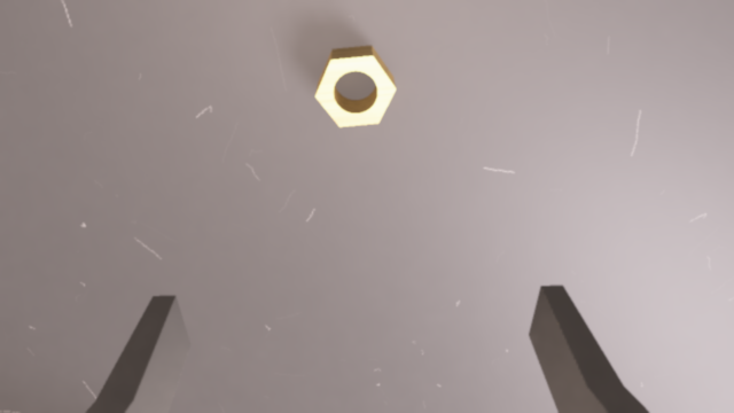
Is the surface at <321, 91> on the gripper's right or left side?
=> left
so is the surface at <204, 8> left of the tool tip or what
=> Yes.
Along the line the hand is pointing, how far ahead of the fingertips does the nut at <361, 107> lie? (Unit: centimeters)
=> 8.9
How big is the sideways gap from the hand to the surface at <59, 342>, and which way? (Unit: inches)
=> 6.4 to the left
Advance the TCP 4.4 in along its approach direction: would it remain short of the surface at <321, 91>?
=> No.
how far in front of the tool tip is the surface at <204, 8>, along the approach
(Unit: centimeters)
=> 9.8
